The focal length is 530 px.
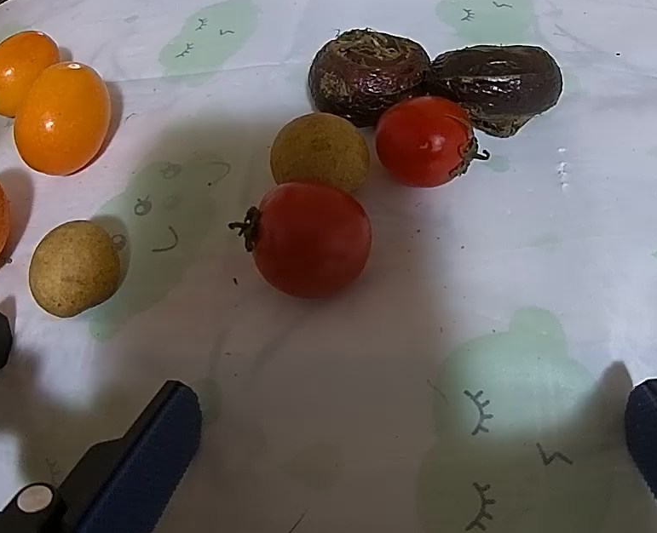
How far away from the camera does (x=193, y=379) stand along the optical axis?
12.6cm

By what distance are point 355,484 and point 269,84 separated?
0.468 feet

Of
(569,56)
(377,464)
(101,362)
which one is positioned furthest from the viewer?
(569,56)

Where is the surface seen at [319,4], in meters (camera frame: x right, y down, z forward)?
(-0.007, -0.118, 0.218)

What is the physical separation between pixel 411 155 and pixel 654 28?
0.152 meters

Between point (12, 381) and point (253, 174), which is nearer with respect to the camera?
point (12, 381)

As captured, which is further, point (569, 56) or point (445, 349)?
point (569, 56)

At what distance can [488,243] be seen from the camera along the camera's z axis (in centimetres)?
13.4

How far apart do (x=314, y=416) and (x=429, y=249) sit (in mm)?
53

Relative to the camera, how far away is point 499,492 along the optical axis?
10.0 centimetres

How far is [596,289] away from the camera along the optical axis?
0.398ft

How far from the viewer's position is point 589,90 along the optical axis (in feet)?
0.538

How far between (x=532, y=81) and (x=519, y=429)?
0.096 meters

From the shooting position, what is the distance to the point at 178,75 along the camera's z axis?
20.0 centimetres

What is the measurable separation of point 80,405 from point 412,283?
9.4cm

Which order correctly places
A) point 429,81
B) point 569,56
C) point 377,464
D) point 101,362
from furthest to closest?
point 569,56 → point 429,81 → point 101,362 → point 377,464

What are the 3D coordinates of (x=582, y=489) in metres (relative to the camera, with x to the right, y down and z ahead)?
(0.053, 0.049, 0.096)

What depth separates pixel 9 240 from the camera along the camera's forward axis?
0.534 ft

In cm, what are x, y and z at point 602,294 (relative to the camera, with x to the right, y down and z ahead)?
(6.9, 0.8, 12.0)

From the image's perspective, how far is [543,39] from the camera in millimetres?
185

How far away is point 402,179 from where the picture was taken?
0.143 metres

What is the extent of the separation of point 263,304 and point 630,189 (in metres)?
0.112

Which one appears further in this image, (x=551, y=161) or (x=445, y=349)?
(x=551, y=161)
